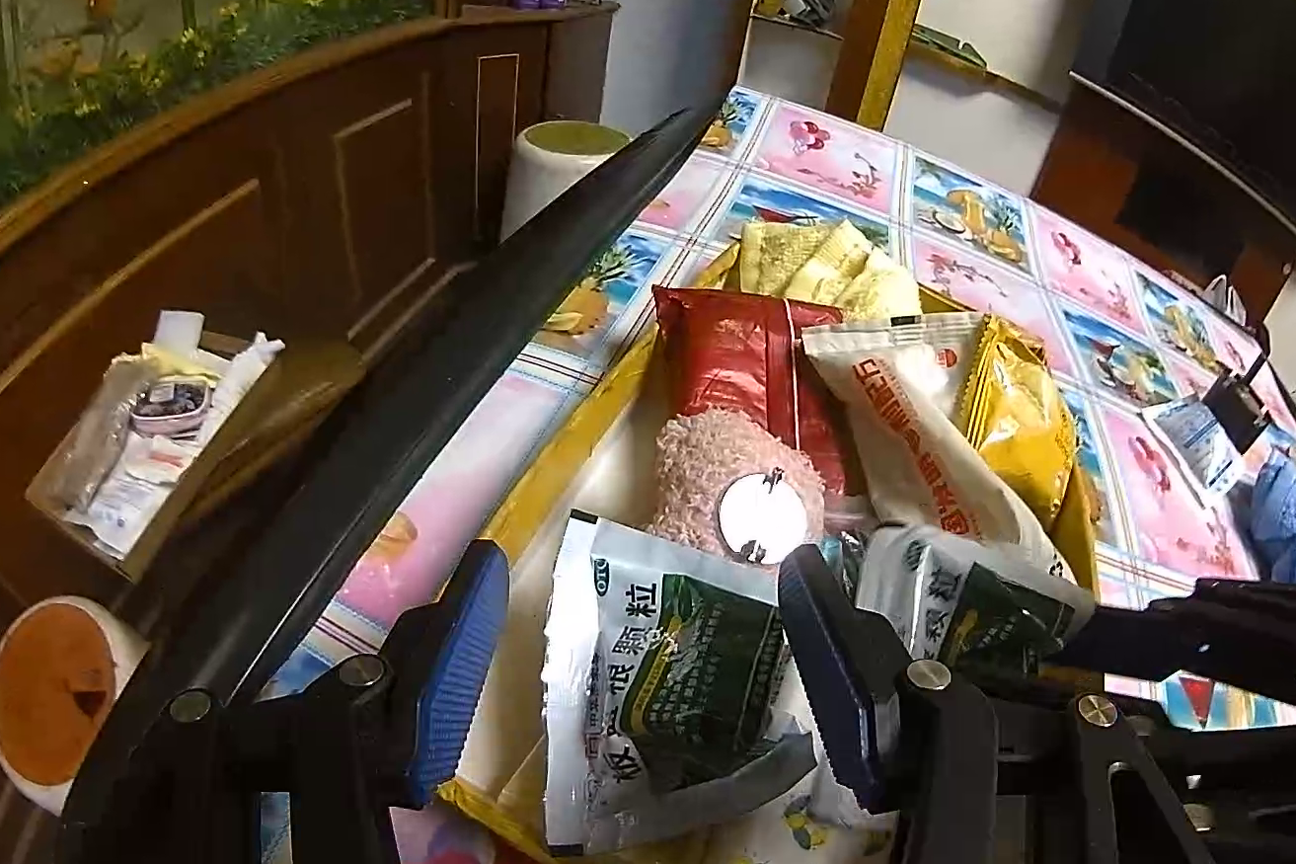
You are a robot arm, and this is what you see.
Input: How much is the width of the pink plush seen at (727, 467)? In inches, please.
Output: 2 inches, roughly.
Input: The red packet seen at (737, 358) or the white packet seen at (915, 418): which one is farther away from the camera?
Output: That would be the red packet.
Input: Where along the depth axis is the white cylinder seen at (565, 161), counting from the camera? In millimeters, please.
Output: Roughly 1117 millimeters from the viewpoint.
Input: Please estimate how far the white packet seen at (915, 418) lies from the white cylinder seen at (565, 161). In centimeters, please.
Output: About 108 centimeters apart.
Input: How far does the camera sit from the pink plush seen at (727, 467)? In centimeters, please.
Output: That's 15 centimeters.
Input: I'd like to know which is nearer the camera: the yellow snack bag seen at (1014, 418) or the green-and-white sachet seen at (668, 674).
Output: The green-and-white sachet is the nearer one.
